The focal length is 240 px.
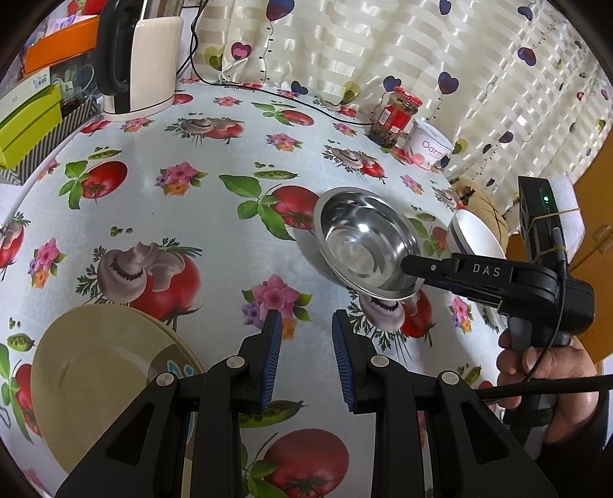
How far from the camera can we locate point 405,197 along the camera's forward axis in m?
0.355

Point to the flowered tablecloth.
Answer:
[161,215]

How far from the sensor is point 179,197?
0.700 feet

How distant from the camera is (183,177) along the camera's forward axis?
22.8 cm

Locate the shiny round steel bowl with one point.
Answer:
[364, 245]

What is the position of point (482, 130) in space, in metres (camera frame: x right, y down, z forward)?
(0.520, -0.372, 0.464)

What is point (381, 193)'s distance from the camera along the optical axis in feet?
1.095

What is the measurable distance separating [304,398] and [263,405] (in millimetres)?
107

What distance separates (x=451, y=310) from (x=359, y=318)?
0.473 feet

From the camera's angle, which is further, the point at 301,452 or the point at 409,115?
the point at 409,115

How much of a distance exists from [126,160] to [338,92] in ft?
1.579

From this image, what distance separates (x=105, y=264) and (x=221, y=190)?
0.142m

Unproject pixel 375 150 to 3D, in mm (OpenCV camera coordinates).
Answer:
(141, -213, 421)

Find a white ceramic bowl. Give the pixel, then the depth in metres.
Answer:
(477, 238), 0.274 metres

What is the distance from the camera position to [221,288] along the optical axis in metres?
0.181

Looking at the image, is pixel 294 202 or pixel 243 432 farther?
pixel 294 202

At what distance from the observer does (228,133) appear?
0.298 m

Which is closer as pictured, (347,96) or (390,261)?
(390,261)

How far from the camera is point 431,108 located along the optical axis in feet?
1.560

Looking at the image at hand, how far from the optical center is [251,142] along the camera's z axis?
300mm
